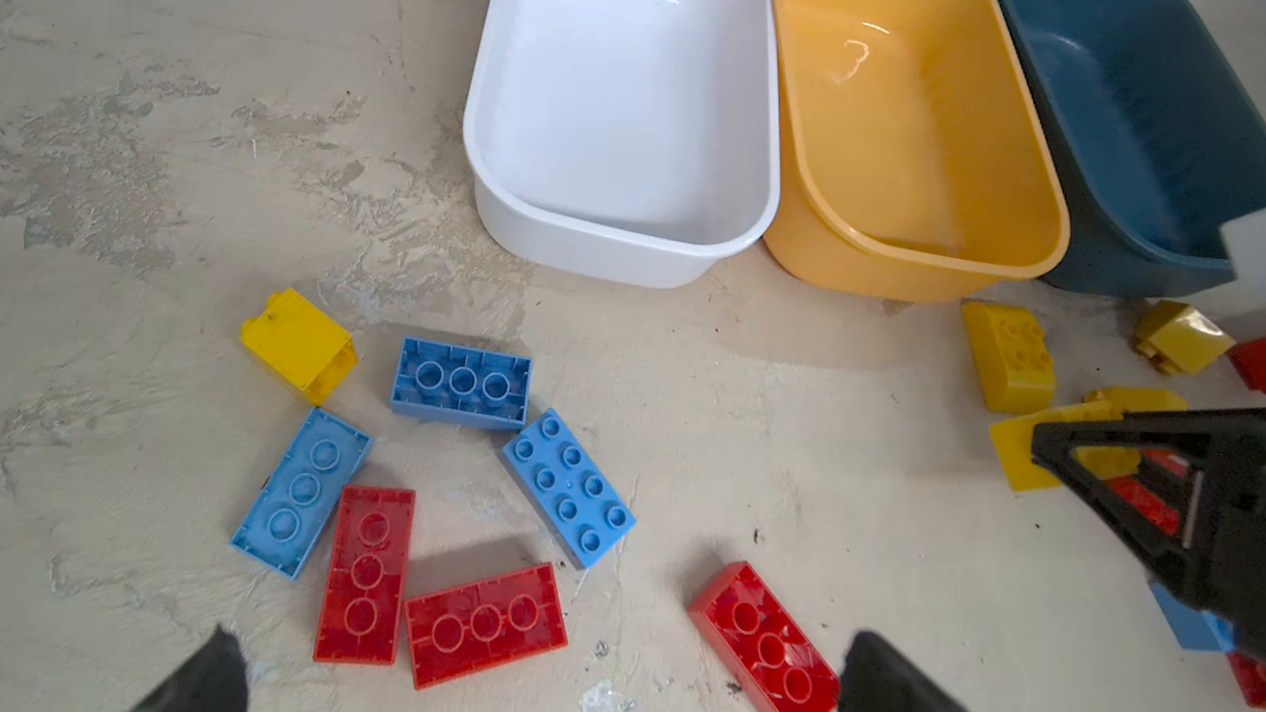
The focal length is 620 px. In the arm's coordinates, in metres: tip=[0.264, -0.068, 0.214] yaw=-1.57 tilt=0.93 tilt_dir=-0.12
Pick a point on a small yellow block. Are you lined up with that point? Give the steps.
Small yellow block: pixel (293, 334)
Going straight down, the gripper lands at: (466, 644)
Gap right in the picture ~ -0.084 m
Gap up in the picture ~ 0.119 m
Picture right, in the arm's axes = (cos(yaw), sin(yaw)) = (cos(-1.57), sin(-1.57)) = (0.001, -1.000)
Picture up, in the arm's axes = (-sin(yaw), cos(yaw)) = (1.000, 0.001)
Move = gap right * picture right + gap up * picture up = -0.084 * (0.001, -1.000) + 0.119 * (1.000, 0.001) = (0.119, 0.084) m
Goal = tip + move = (0.264, -0.068) + (0.119, 0.084) = (0.383, 0.016) m
Length of the move = sqrt(0.119**2 + 0.084**2) = 0.146 m
Lined up (within 0.02 m)? 0.146 >= 0.02, so no
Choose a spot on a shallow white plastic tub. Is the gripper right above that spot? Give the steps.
Shallow white plastic tub: pixel (623, 93)
Going straight down, the gripper lands at: (466, 644)
Gap right in the picture ~ 0.089 m
Gap up in the picture ~ 0.300 m
Picture right, in the arm's axes = (cos(yaw), sin(yaw)) = (cos(-1.57), sin(-1.57)) = (0.001, -1.000)
Picture up, in the arm's axes = (-sin(yaw), cos(yaw)) = (1.000, 0.001)
Move = gap right * picture right + gap up * picture up = 0.089 * (0.001, -1.000) + 0.300 * (1.000, 0.001) = (0.300, -0.089) m
Goal = tip + move = (0.264, -0.068) + (0.300, -0.089) = (0.564, -0.157) m
Length of the move = sqrt(0.300**2 + (-0.089)**2) = 0.313 m
Lined up (within 0.02 m)? 0.313 >= 0.02, so no
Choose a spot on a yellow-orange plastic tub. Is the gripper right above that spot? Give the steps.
Yellow-orange plastic tub: pixel (923, 208)
Going straight down, the gripper lands at: (466, 644)
Gap right in the picture ~ 0.291 m
Gap up in the picture ~ 0.237 m
Picture right, in the arm's axes = (cos(yaw), sin(yaw)) = (cos(-1.57), sin(-1.57)) = (0.001, -1.000)
Picture up, in the arm's axes = (-sin(yaw), cos(yaw)) = (1.000, 0.001)
Move = gap right * picture right + gap up * picture up = 0.291 * (0.001, -1.000) + 0.237 * (1.000, 0.001) = (0.237, -0.291) m
Goal = tip + move = (0.264, -0.068) + (0.237, -0.291) = (0.501, -0.359) m
Length of the move = sqrt(0.237**2 + (-0.291)**2) = 0.375 m
Lined up (within 0.02 m)? 0.375 >= 0.02, so no
